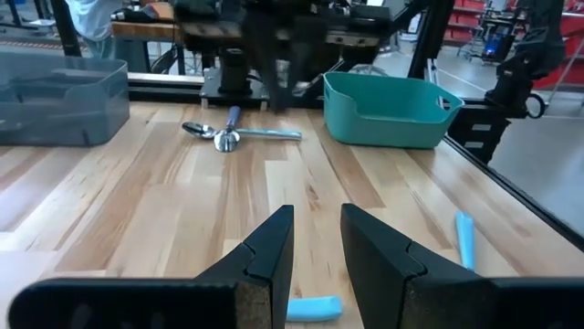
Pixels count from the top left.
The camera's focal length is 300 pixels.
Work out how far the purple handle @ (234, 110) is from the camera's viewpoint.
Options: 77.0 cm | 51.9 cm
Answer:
51.9 cm
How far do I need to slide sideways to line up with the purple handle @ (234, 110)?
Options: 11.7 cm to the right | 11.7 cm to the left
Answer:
11.7 cm to the left
